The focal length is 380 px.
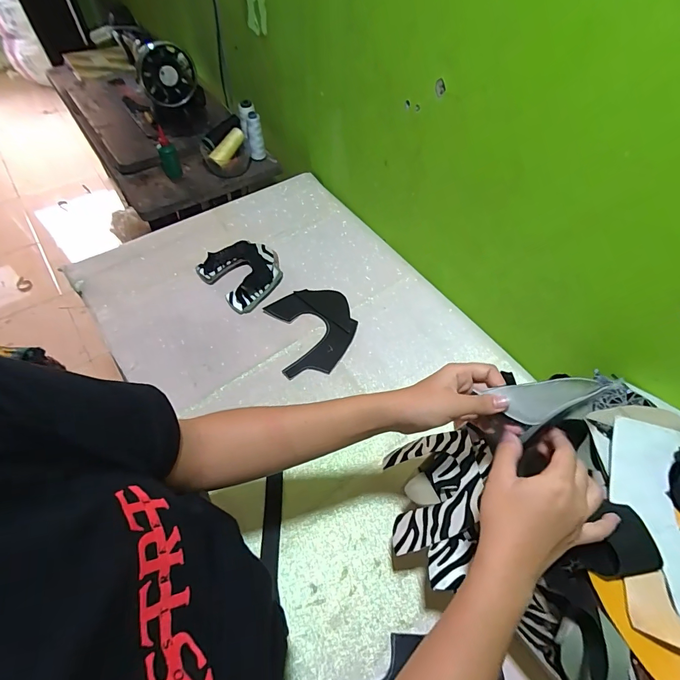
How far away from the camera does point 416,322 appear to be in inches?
29.22

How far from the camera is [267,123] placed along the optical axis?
117.3 cm

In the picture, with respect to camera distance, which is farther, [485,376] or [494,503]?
[485,376]

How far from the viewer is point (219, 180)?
3.208ft

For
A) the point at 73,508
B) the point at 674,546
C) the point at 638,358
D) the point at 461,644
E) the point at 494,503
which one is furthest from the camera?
the point at 638,358

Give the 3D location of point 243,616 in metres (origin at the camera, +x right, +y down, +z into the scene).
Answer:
(-0.072, 0.205, 0.281)

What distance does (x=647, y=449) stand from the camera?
0.408 m

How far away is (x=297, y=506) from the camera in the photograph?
21.80 inches

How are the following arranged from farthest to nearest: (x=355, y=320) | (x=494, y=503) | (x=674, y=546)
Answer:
(x=355, y=320) → (x=674, y=546) → (x=494, y=503)

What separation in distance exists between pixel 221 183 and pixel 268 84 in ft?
1.122

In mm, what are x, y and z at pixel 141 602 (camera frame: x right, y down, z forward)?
(-103, 136, 195)

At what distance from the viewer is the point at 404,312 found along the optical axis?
758mm

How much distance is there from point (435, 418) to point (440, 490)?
0.173m

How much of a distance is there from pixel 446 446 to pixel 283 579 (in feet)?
0.917

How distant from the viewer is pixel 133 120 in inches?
41.61

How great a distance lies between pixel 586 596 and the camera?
0.353 metres

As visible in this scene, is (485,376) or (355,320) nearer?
(485,376)

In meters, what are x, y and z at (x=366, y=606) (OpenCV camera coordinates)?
(0.035, 0.348, 0.493)

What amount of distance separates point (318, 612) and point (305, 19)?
3.801 feet

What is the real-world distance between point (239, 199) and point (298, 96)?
38.4 cm

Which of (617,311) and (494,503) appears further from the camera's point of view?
(617,311)

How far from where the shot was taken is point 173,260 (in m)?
0.790

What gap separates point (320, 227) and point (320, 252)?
0.078 m
